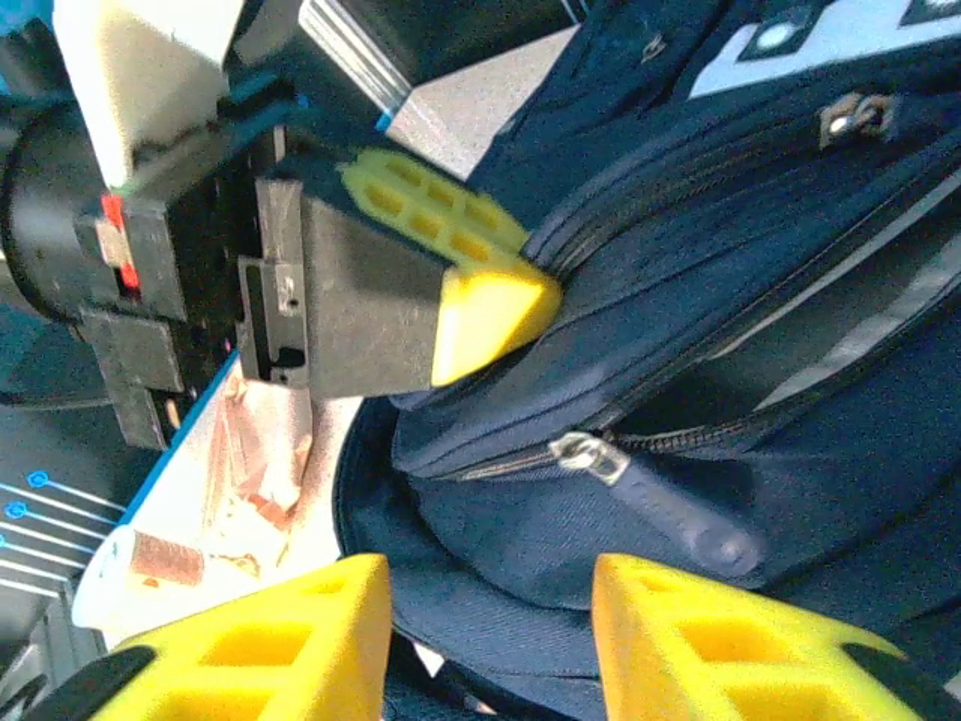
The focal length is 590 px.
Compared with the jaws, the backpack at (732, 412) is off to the right.
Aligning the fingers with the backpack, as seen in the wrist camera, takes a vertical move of 9 millimeters up.
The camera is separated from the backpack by 123 millimeters.
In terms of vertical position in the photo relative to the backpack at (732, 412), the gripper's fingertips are further down.
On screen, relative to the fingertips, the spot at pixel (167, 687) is lower.
